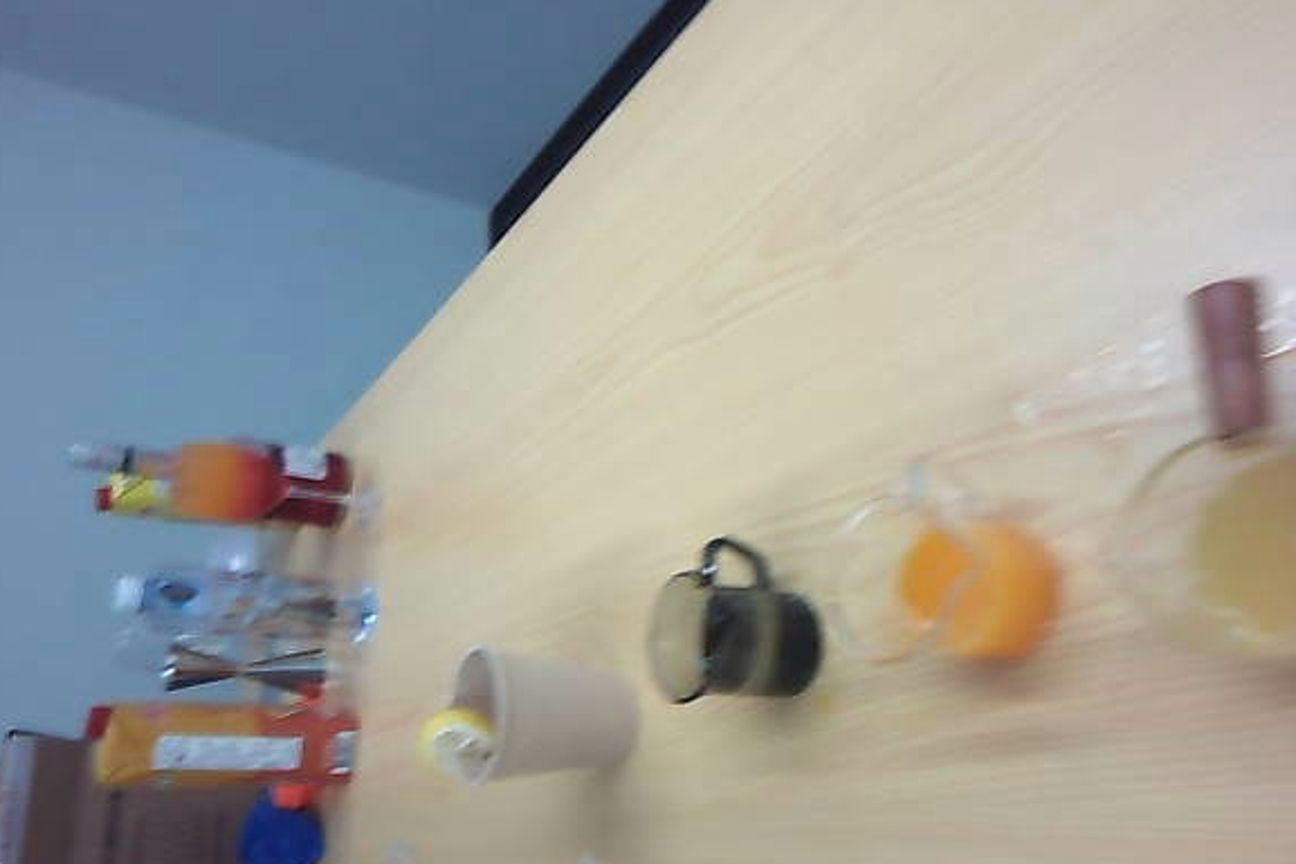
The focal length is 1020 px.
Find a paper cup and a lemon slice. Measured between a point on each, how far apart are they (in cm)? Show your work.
Paper cup: at (560, 712), depth ≈ 56.0 cm
Lemon slice: at (459, 739), depth ≈ 58.3 cm
Difference in the image plane ≈ 6.2 cm
Depth difference = 58.3 − 56.0 = 2.3 cm
Straight-line distance = √(difference in the image plane² + depth difference²) = √(6.2² + 2.3²) = 6.6 cm
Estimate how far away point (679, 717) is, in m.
0.558
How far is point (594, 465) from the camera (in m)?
0.683
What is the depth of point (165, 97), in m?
2.363
